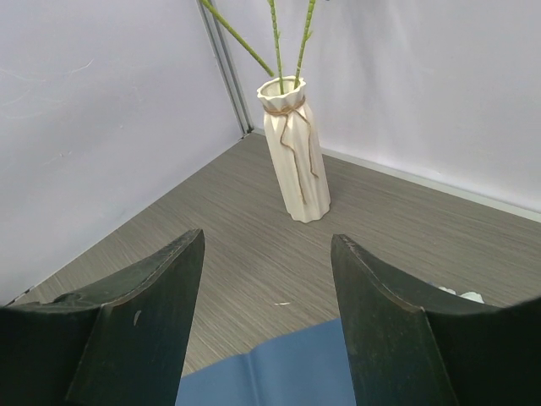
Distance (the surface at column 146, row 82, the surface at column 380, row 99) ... 19.4in
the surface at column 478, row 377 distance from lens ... 2.0in
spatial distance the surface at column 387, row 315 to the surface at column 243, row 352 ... 16.0in
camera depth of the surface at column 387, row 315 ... 3.1in
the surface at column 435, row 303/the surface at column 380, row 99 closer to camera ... the surface at column 435, row 303
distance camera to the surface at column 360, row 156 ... 27.9in
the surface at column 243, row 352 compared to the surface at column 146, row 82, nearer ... the surface at column 243, row 352
